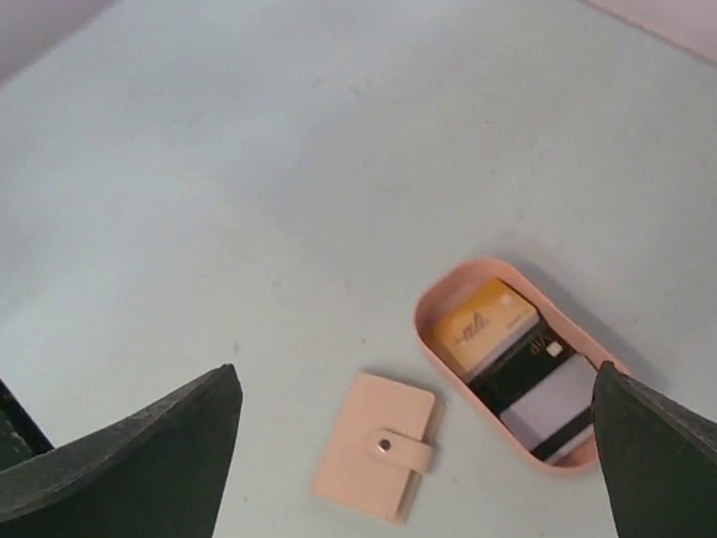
Width of the card holder located at x=375, y=463 greater than 6 centimeters? Return a boolean. true
